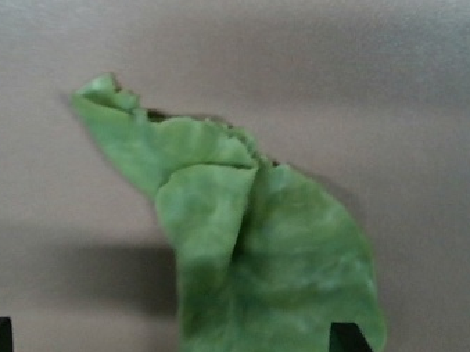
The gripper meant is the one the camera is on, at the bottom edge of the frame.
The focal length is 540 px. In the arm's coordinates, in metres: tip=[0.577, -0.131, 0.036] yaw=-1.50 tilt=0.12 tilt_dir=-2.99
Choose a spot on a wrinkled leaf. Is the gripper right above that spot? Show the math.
Wrinkled leaf: pixel (251, 270)
Going straight down, the gripper lands at: (175, 304)
Offset right in the picture ≈ 0.028 m
Offset up in the picture ≈ 0.009 m
Picture right, in the arm's axes = (cos(yaw), sin(yaw)) = (cos(-1.50), sin(-1.50)) = (0.071, -0.997)
Picture up, in the arm's axes = (-sin(yaw), cos(yaw)) = (0.997, 0.071)
Move = offset right * picture right + offset up * picture up = 0.028 * (0.071, -0.997) + 0.009 * (0.997, 0.071) = (0.011, -0.027) m
New position = tip + move = (0.577, -0.131) + (0.011, -0.027) = (0.588, -0.158) m
Length of the move = sqrt(0.011^2 + (-0.027)^2) = 0.029 m
Lined up (within 0.02 m)? 0.029 >= 0.02, so no
